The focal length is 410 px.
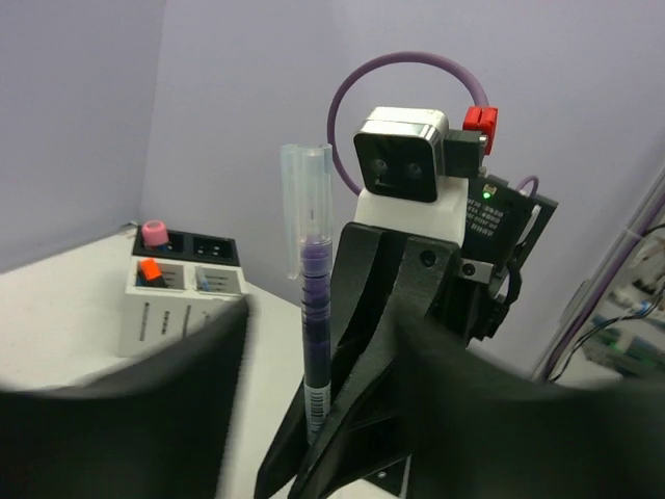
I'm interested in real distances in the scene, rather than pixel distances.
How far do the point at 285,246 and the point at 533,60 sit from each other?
623 mm

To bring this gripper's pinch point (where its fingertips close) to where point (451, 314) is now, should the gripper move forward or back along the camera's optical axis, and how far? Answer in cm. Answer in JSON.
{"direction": "forward", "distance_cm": 5.5}

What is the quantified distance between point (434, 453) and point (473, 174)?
0.141 m

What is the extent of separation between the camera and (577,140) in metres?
0.708

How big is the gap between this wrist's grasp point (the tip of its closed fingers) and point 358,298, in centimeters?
4.1

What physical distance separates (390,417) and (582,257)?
2.431 ft

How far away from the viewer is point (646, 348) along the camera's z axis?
1.238 meters

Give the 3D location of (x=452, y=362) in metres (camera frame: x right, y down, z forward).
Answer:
(0.024, 0.023, 0.085)

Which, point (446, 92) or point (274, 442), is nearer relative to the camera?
point (274, 442)

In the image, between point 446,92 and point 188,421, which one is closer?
point 188,421

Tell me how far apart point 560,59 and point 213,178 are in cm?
75.2

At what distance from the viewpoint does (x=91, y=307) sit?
0.727m

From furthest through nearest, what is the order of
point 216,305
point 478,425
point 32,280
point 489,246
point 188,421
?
point 32,280
point 216,305
point 489,246
point 188,421
point 478,425

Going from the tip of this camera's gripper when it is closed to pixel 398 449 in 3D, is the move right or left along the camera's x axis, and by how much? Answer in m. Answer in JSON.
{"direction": "right", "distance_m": 0.035}

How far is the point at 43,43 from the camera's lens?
26.49 inches

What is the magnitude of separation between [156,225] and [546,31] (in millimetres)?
768

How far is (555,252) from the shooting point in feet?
2.545

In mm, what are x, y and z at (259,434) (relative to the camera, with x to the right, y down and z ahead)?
(-120, 273, 608)

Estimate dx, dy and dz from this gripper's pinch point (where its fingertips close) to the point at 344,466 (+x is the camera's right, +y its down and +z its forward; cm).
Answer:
(1.0, 5.9, 0.8)

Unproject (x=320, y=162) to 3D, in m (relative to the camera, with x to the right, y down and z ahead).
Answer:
(-0.005, -0.025, 0.115)

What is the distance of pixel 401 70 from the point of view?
766mm

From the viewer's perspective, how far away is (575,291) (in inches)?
30.95

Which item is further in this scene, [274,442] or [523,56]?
[523,56]

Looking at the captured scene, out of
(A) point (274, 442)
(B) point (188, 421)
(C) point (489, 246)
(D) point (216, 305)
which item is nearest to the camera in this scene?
(B) point (188, 421)

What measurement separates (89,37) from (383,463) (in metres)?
0.895

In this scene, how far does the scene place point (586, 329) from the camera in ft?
2.570

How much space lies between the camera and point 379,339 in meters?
0.170
